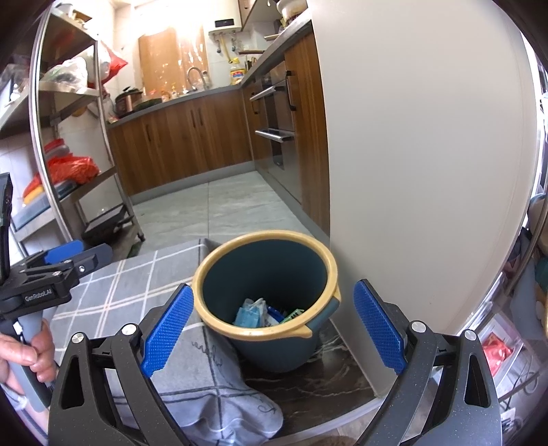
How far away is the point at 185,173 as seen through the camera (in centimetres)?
166.1

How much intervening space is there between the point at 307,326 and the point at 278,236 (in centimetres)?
23.2

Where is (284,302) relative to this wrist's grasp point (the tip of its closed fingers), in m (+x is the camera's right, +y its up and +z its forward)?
(0.025, -0.159, 0.400)

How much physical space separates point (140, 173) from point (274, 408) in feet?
6.208

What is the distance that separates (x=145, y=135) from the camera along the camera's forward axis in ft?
4.573

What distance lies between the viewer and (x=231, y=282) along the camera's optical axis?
45.7 centimetres

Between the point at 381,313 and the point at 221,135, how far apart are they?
1.788m

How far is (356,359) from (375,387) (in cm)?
9.3

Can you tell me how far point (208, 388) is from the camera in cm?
21.6

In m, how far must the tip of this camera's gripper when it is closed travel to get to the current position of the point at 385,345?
0.076

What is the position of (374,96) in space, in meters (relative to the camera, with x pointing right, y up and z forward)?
(0.116, 0.151, 0.191)

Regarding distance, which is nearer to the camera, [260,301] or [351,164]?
[351,164]

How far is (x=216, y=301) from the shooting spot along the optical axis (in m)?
0.401

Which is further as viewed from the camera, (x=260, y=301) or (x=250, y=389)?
(x=260, y=301)

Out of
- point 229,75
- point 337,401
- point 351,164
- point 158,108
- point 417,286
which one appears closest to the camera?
point 417,286

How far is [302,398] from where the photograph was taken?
0.355 meters

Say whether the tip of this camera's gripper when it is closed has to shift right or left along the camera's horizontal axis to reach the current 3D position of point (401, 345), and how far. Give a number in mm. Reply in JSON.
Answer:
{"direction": "right", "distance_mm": 48}

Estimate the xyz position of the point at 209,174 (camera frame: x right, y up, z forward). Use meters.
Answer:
(-0.566, 0.454, 1.726)

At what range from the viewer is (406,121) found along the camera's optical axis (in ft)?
0.539

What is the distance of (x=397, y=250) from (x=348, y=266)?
0.147 m

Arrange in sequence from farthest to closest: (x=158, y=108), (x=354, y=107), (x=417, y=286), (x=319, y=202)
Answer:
1. (x=158, y=108)
2. (x=319, y=202)
3. (x=354, y=107)
4. (x=417, y=286)

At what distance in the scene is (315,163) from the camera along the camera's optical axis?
0.640 metres

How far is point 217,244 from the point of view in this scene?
567mm

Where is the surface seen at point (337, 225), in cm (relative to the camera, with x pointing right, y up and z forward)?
(11.7, 0.2, 38.2)

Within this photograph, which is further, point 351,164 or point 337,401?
point 337,401

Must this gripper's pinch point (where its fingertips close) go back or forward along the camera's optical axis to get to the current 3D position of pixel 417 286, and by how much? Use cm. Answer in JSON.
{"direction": "forward", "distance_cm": 7.5}

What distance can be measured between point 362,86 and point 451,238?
199 millimetres
